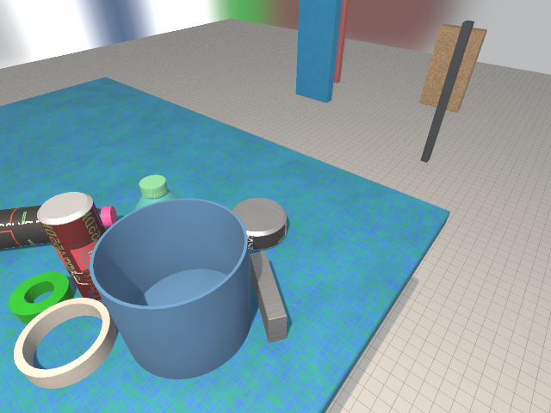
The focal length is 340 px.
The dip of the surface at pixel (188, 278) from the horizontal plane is 0°.
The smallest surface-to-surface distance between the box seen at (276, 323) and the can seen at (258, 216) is 1.6 inches.
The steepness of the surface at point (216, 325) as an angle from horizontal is 90°.
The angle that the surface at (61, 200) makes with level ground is 0°.
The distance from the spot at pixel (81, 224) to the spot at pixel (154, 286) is 4.9 inches.
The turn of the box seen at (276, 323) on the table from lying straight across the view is 75°.
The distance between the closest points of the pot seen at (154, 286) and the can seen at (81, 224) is 1.2 inches.
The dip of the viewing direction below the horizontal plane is 39°.
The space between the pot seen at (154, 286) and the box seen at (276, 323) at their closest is 0.3 inches.
